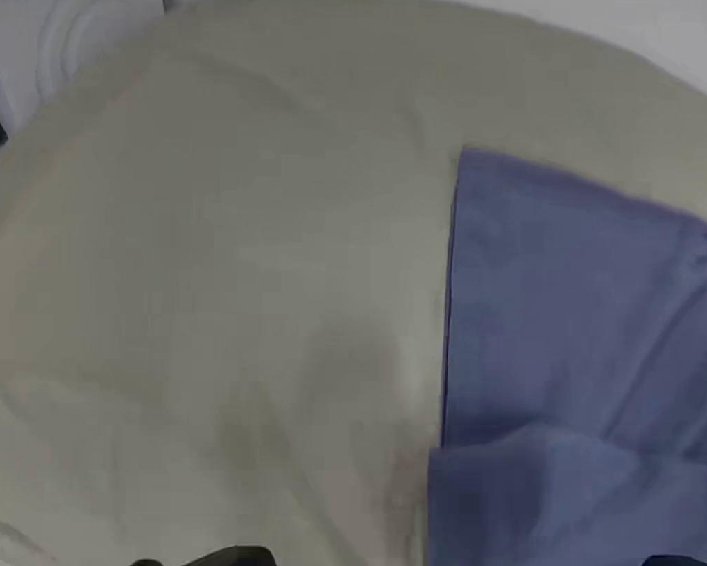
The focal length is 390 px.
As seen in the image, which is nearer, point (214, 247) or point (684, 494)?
point (684, 494)

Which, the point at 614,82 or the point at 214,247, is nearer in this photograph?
the point at 214,247

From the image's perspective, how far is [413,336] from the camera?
0.736 feet

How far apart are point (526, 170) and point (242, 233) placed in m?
0.236

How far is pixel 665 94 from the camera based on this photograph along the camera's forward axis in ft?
1.886

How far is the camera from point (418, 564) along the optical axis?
153mm

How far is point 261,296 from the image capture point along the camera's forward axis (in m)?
0.243

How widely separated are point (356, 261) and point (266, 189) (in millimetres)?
102

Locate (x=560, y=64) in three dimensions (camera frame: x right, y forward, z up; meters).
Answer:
(0.302, 0.538, 0.383)

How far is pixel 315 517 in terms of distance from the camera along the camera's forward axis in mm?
169

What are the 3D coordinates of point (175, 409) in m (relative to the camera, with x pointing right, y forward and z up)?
(-0.103, 0.204, -0.064)

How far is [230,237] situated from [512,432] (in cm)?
22.2

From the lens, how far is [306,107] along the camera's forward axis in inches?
14.80

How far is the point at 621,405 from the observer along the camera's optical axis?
19.4 cm

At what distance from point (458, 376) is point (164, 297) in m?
0.193

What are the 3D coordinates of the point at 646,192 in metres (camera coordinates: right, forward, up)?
(0.285, 0.323, 0.112)

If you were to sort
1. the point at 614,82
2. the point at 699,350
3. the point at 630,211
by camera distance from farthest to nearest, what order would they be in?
1. the point at 614,82
2. the point at 630,211
3. the point at 699,350

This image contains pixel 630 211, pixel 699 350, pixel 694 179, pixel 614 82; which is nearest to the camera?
pixel 699 350

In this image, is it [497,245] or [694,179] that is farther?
[694,179]

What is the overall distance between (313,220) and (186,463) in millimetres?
174

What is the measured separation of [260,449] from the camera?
0.623 feet

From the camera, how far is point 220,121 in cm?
37.1

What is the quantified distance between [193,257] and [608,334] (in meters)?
0.287
